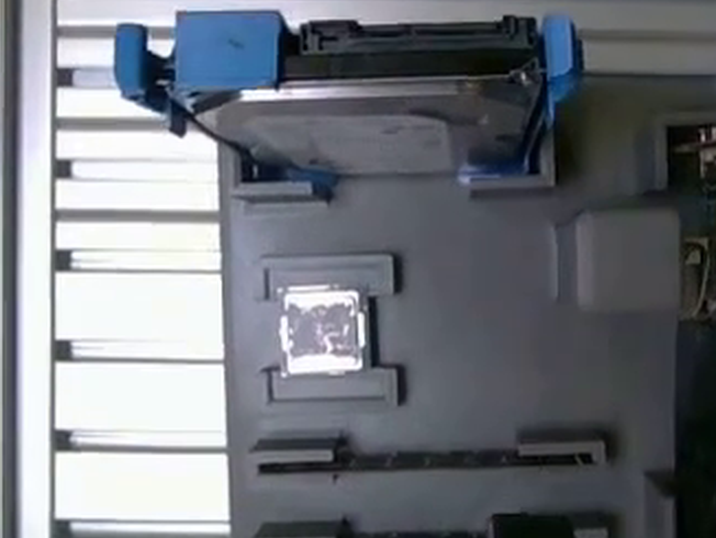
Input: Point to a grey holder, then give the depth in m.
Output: [468, 312], 0.37 m
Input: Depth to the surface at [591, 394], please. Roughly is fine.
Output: approx. 0.36 m
